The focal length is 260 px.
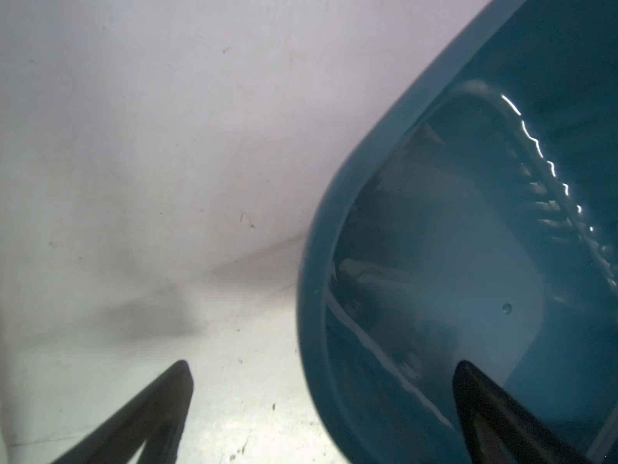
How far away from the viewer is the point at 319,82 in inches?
4.47

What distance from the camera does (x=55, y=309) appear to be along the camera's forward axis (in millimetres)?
105

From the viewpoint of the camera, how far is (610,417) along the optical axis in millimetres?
153

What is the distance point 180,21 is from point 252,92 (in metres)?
0.035

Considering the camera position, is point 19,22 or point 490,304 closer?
point 19,22

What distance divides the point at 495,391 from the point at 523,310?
0.294ft

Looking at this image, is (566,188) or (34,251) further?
(566,188)

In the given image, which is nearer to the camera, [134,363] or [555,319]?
[134,363]

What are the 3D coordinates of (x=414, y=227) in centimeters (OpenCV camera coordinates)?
(5.2, -0.2, 12.4)

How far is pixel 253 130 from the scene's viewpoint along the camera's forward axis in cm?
11.1

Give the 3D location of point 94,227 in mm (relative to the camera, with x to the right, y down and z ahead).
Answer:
(-81, -2, 104)

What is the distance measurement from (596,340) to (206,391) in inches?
8.72

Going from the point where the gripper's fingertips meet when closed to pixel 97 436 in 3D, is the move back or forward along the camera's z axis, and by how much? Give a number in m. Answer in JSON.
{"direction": "back", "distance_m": 0.029}

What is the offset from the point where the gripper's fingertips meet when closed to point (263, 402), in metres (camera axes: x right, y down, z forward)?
(-0.027, 0.023, 0.025)

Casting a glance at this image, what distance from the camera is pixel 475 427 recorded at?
0.081 metres

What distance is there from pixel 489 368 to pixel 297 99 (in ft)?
0.537

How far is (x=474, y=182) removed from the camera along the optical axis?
4.93 inches

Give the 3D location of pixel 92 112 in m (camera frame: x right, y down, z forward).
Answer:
(-0.080, -0.042, 0.101)

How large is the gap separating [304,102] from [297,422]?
0.137 meters

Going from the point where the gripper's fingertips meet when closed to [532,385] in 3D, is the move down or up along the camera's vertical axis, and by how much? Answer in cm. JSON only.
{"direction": "down", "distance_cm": 3.4}

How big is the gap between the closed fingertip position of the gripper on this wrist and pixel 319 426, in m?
0.049

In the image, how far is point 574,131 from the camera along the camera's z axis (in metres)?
0.119

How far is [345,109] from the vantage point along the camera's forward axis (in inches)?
4.58

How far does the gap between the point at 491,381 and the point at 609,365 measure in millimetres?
152

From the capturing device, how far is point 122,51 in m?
0.101
